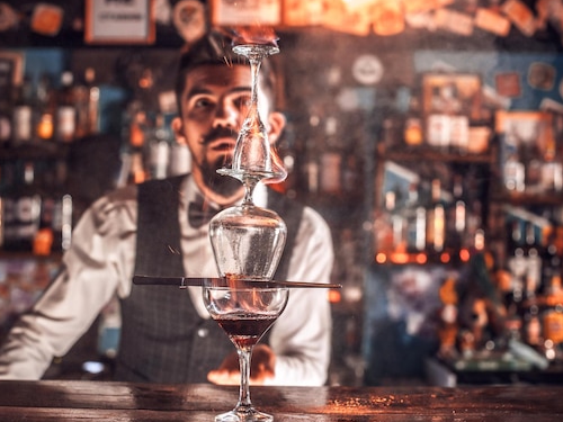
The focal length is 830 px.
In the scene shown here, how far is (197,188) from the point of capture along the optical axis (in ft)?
10.8

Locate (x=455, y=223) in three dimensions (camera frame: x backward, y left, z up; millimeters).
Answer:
(-4150, -868, -62)

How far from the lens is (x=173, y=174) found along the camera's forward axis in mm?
3611

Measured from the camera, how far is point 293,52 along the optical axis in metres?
3.92

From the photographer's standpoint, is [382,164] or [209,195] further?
[382,164]

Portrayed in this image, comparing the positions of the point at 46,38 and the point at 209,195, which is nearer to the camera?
the point at 209,195

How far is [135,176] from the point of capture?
12.3 ft

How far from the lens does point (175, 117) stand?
3.55 m

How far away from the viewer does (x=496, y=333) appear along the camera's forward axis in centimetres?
407

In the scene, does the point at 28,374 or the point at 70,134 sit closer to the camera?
the point at 28,374

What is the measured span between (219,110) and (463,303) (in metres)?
1.71

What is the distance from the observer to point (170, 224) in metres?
3.24

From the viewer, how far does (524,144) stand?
4308 millimetres

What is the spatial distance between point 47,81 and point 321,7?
1.38 metres

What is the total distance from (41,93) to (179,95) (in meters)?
0.97

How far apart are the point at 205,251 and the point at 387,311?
4.52ft

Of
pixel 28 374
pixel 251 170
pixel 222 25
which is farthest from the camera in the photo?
pixel 222 25

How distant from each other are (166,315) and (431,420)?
6.29 ft

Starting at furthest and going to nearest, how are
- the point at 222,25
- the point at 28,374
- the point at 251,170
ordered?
the point at 222,25 > the point at 28,374 > the point at 251,170

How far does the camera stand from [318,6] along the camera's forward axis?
12.6 ft

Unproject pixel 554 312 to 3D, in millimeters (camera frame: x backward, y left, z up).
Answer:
(-4172, -1367, -508)

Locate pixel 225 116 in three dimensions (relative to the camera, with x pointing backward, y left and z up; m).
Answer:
(-3.21, 0.22, 0.37)

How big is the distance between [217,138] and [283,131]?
0.71m
